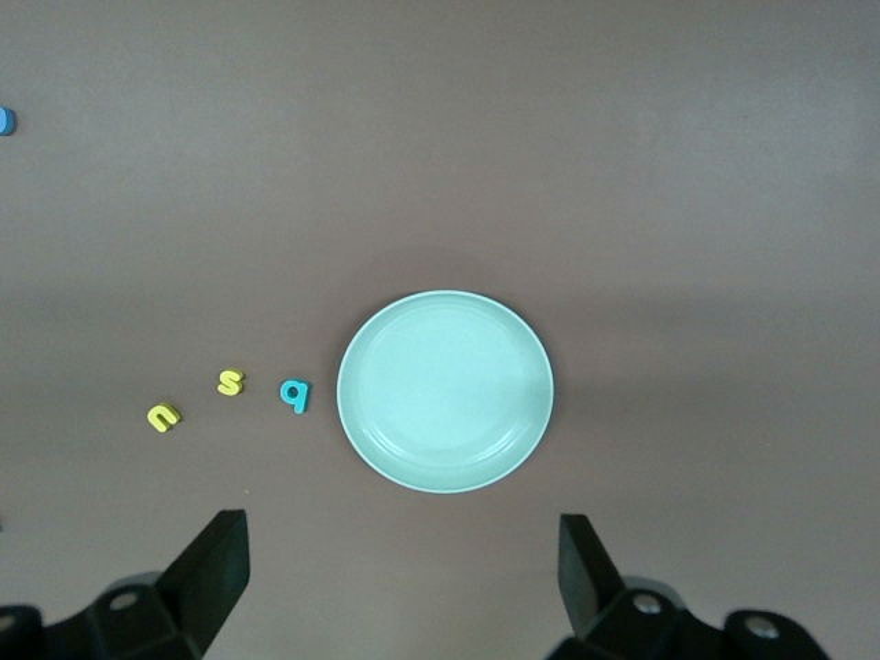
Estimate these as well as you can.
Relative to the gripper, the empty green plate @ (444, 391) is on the right.
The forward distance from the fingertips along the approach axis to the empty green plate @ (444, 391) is 0.344 meters.
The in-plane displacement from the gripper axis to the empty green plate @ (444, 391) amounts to 0.015 meters right and 0.037 meters down.
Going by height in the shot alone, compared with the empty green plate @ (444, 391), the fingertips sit lower.
